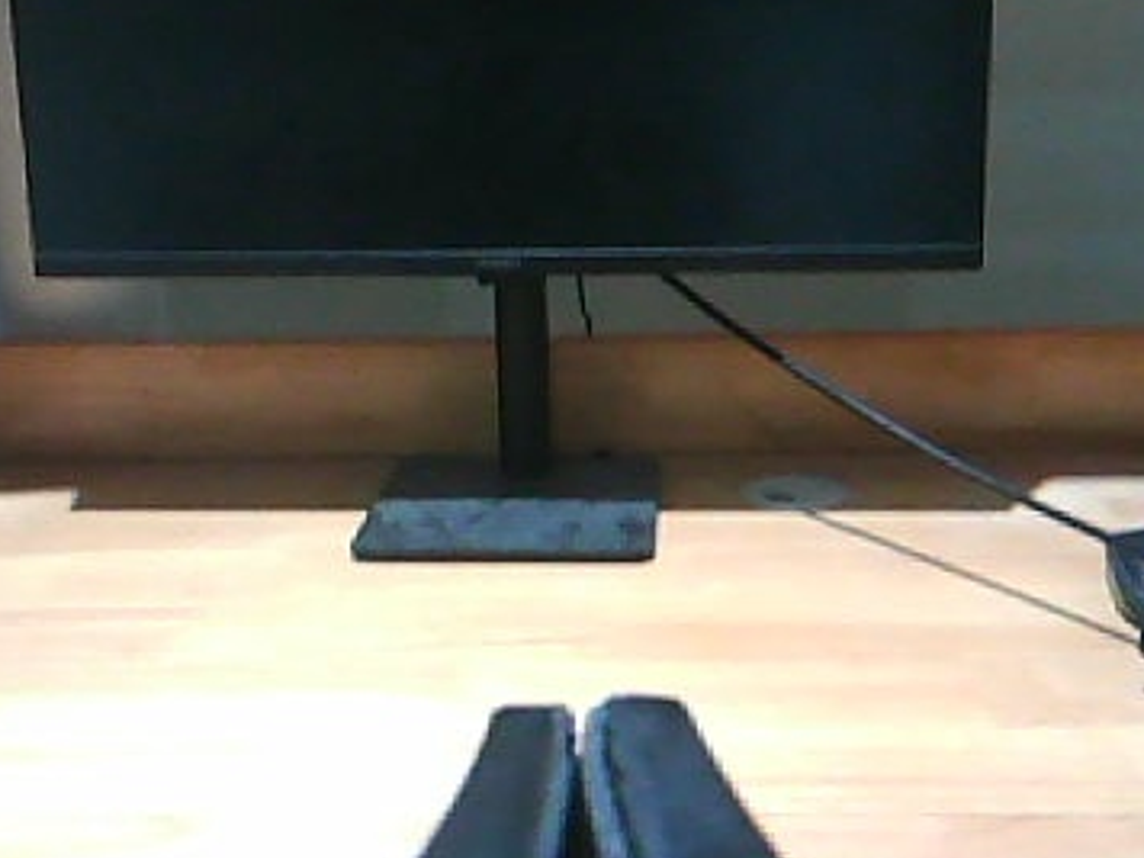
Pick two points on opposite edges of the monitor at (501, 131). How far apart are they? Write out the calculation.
Physical size ≈ 52.8 cm
Edges: (20, 131), (988, 131)
Apparent size = 988 - 20 = 968 px
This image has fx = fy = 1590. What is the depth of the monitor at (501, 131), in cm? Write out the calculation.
Depth = focal length · physical size / apparent size = 1590 · 52.8 / 968 = 86.7 cm
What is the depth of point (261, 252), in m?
0.901
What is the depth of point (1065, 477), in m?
0.999
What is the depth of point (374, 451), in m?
1.078
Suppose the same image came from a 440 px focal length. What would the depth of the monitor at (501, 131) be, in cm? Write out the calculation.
Depth = focal length · physical size / apparent size = 440 · 52.8 / 968 = 24.0 cm
